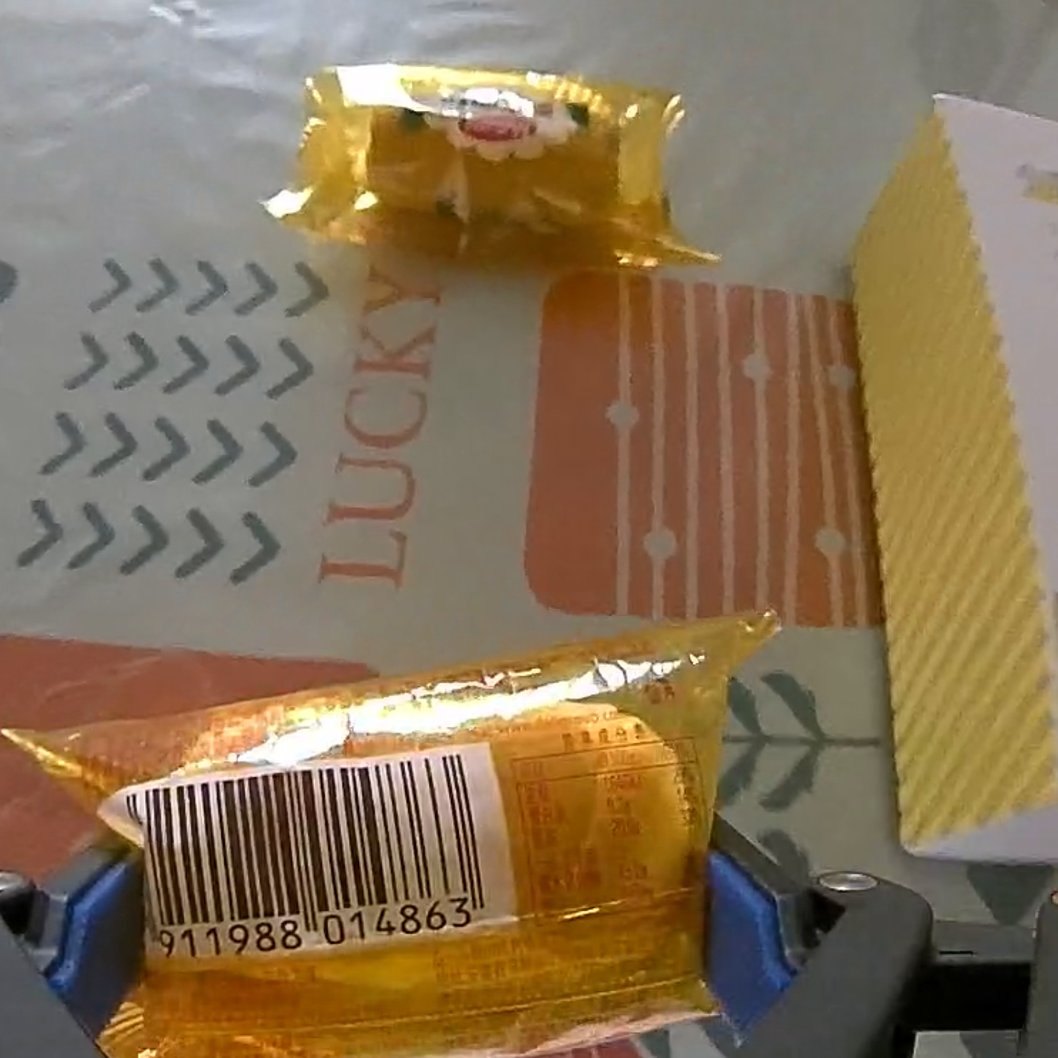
Input: 4 cm of clearance, enough for the barcode label at (382, 849)?
Output: yes
Input: What is the maximum extent of the barcode label at (382, 849) (cm)?
Output: 4.2
Input: If you stretched a string from the yellow snack pack at (462, 861) straight to the barcode label at (382, 849), how long would it be (cm)?
Output: 0.9
